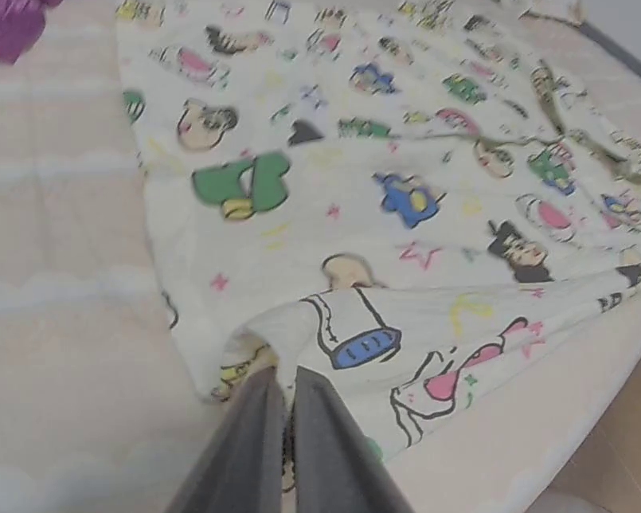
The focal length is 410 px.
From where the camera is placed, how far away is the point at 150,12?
11.57 inches

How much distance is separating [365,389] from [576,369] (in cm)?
15.3

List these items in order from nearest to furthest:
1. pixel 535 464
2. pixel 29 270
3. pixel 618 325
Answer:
pixel 29 270 < pixel 535 464 < pixel 618 325

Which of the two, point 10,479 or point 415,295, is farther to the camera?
point 415,295

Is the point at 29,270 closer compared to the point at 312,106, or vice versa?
the point at 29,270

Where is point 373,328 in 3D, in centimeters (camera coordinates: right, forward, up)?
(2.2, 17.9, -3.1)

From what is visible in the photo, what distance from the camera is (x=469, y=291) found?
0.22 m

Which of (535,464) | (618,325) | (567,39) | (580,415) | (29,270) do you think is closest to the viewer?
(29,270)

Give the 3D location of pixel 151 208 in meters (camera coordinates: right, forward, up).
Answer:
(-0.083, 0.193, 0.022)

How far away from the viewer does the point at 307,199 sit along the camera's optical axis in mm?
219

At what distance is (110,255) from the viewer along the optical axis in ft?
0.58

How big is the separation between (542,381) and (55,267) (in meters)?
0.25

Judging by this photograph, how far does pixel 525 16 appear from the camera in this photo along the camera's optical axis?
30.08 inches

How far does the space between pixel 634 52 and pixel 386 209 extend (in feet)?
3.65

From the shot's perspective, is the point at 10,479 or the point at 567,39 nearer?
the point at 10,479

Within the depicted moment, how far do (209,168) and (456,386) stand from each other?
0.16 metres

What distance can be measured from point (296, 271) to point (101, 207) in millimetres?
102

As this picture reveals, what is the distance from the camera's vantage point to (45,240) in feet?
0.55

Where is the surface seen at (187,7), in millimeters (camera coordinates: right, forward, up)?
(-119, 313, 220)

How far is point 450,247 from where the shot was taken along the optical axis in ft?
0.81

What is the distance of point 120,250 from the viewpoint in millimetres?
179

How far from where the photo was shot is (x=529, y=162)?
0.34m

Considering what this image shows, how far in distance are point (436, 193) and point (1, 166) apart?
263 millimetres
